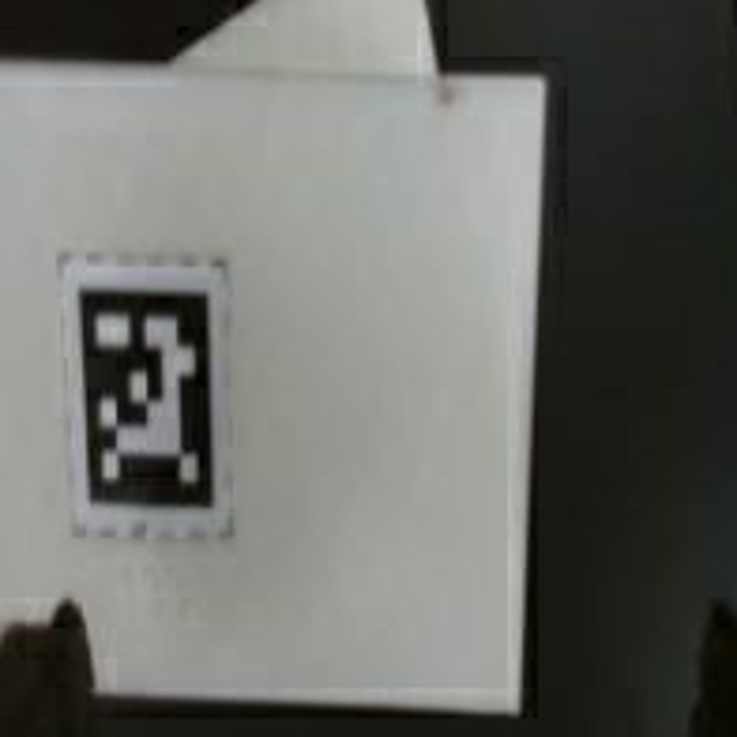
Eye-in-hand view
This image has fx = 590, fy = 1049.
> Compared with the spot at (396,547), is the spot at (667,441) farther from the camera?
Yes.
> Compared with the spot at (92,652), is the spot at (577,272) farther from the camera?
Yes.
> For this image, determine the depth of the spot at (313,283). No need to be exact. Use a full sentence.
In camera coordinates, the spot at (313,283) has a depth of 89 mm.
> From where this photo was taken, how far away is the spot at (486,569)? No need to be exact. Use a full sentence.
The spot at (486,569) sits 94 mm from the camera.
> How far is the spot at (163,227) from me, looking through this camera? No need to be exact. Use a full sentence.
The estimated depth of the spot at (163,227) from the camera is 88 mm.
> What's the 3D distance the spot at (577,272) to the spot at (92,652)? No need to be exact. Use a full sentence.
Going straight from the spot at (577,272) to the spot at (92,652) covers 247 mm.
